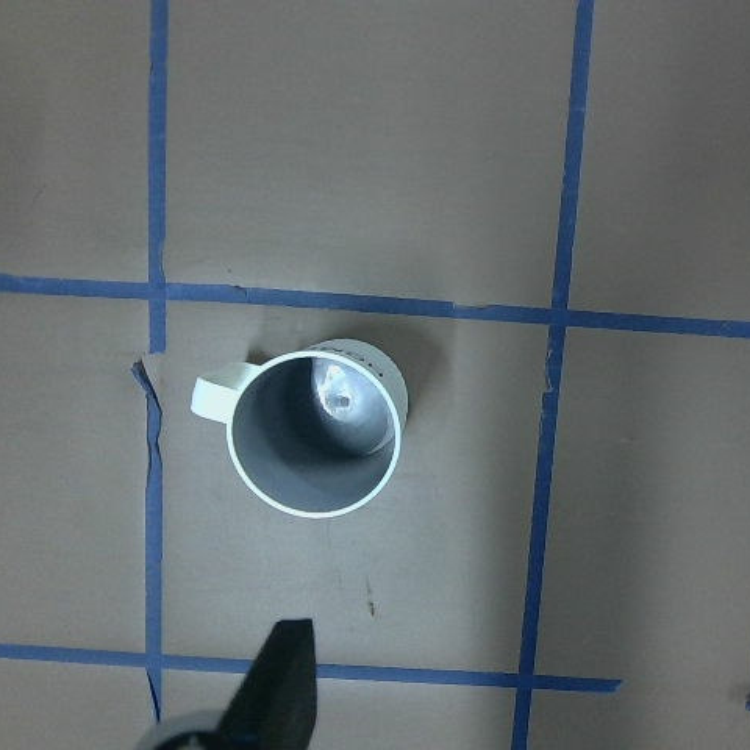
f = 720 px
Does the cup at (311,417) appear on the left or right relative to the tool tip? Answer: left
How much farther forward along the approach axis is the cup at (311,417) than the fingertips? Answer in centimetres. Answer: 28.4
